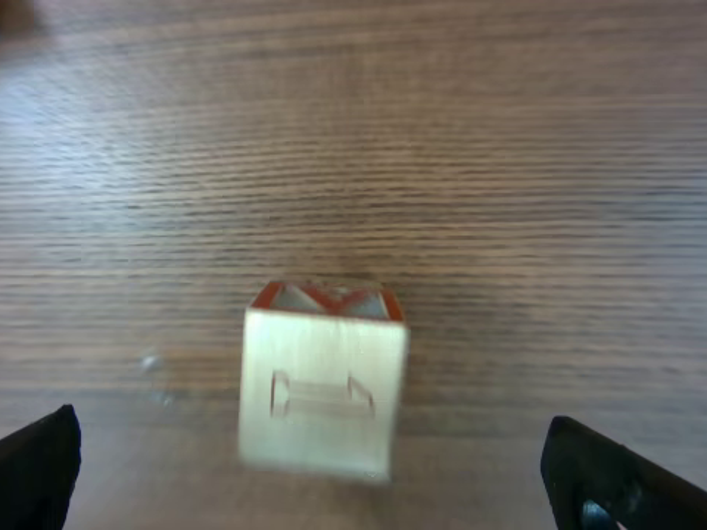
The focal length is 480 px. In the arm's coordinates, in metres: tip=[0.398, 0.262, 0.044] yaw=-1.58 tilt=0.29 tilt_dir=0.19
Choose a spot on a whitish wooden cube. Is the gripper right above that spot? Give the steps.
Whitish wooden cube: at (324, 326)
Spot straight below the gripper: (311, 439)
Error right in the image: about 0.003 m
Error up in the image: about 0.025 m
Image right, in the arm's axes = (cos(yaw), sin(yaw)) = (cos(-1.58), sin(-1.58)) = (-0.009, -1.000)
Image up, in the arm's axes = (-sin(yaw), cos(yaw)) = (1.000, -0.009)
Move = error right * image right + error up * image up = 0.003 * (-0.009, -1.000) + 0.025 * (1.000, -0.009) = (0.025, -0.003) m
Target = tip + move = (0.398, 0.262) + (0.025, -0.003) = (0.423, 0.259) m
Length of the move = sqrt(0.025^2 + (-0.003)^2) = 0.025 m
Lined up (within 0.02 m)? 0.025 >= 0.02, so no
